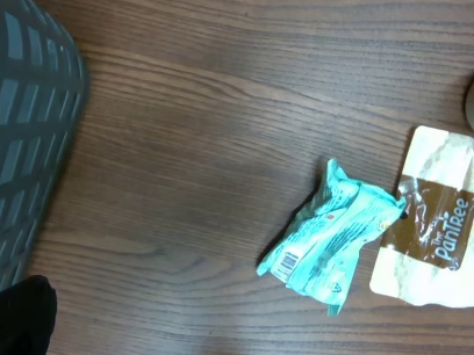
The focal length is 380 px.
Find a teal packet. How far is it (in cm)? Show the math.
Pixel: (351, 211)
Edge pixels: (296, 292), (365, 184)
Apparent span = √((365 − 296)² + (292 − 184)²) = 128 px
Actual span ≈ 11.2 cm
Depth = focal length × actual span / apparent span = 380 × 11.2 / 128 = 33.2 cm
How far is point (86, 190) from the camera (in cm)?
33.5
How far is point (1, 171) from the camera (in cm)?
20.3
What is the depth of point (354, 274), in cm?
34.7
